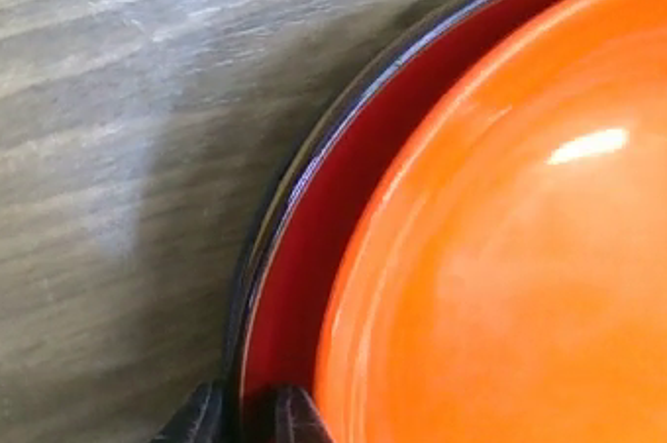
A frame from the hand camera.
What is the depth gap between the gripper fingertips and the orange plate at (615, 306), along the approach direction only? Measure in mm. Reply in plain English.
The orange plate at (615, 306) is 35 mm ahead.
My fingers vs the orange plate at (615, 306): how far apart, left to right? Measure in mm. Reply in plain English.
Roughly 85 mm right for the orange plate at (615, 306).
